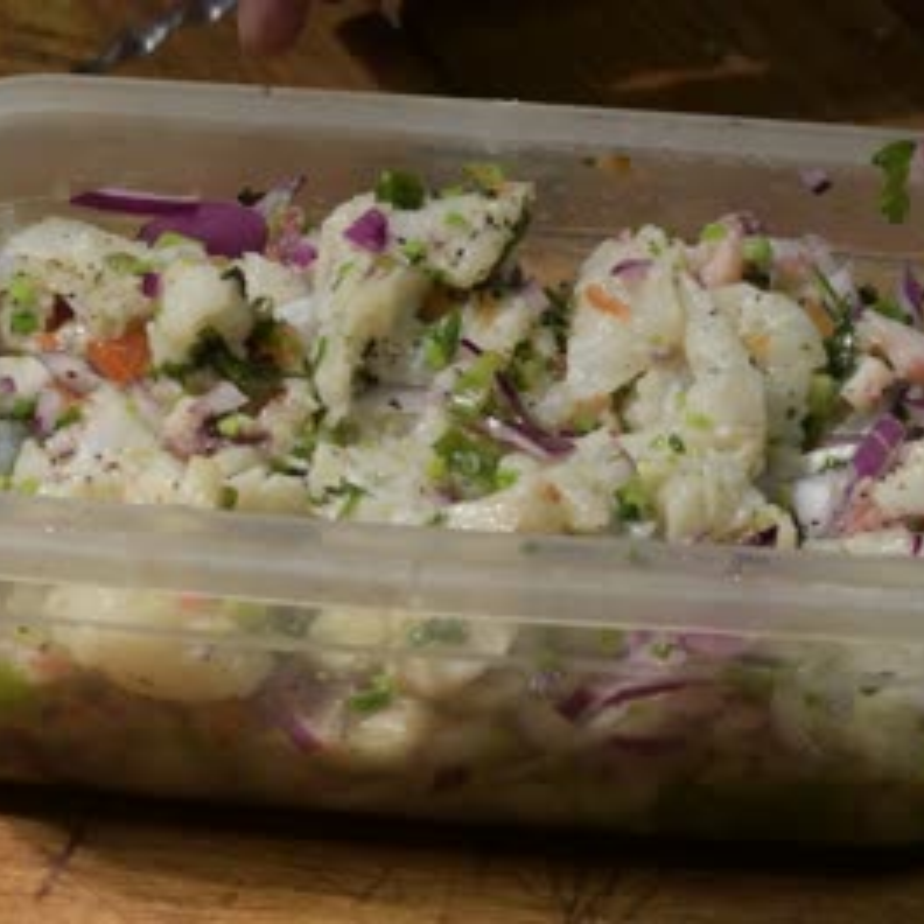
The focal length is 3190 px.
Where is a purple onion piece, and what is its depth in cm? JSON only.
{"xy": [134, 201], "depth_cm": 55.5}
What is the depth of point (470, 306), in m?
0.52
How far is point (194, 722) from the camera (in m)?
0.48
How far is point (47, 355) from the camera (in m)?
0.52
